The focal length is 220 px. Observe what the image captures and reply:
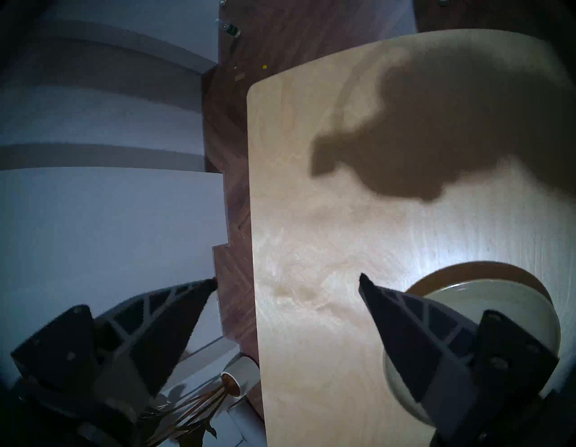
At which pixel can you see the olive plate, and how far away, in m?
(487, 297), 0.183 m

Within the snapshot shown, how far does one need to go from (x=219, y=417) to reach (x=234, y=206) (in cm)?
183.9

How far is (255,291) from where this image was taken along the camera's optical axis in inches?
14.43

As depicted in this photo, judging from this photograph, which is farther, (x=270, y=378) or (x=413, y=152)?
(x=270, y=378)

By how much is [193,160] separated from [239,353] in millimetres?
1484

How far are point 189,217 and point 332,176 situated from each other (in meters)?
1.211

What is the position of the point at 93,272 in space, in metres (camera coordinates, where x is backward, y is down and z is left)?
(-0.879, 0.221, 0.884)

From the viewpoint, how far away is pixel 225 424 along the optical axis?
1.698 m

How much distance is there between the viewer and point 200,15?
1.252m

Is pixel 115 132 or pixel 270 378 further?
pixel 115 132

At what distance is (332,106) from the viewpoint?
255 millimetres

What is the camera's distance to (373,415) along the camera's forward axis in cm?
26.8

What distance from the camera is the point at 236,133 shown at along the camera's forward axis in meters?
1.371

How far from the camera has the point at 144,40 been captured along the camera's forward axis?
40.61 inches

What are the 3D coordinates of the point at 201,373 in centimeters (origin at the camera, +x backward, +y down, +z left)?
(-134.3, 99.6, 55.8)

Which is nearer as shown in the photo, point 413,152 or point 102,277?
point 413,152

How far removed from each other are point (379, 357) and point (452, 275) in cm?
13.8

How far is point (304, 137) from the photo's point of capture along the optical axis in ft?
0.925

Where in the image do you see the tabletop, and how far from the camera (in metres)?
(310, 234), 0.295 metres
